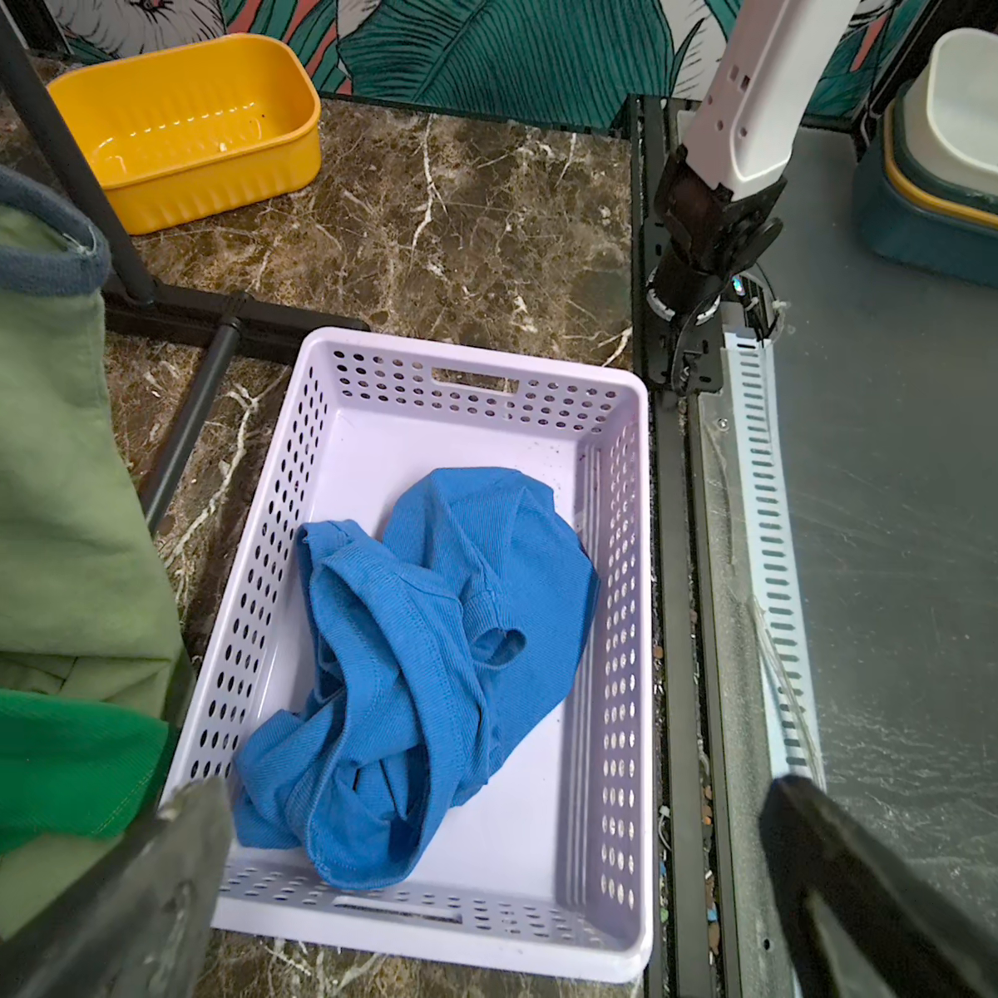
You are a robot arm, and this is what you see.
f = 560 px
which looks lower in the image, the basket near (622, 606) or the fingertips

The fingertips

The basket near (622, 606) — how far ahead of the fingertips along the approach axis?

About 24.2 centimetres

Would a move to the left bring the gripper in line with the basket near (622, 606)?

No

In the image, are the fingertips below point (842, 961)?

No

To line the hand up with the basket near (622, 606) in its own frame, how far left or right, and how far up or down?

9.0 centimetres right / 15.3 centimetres down

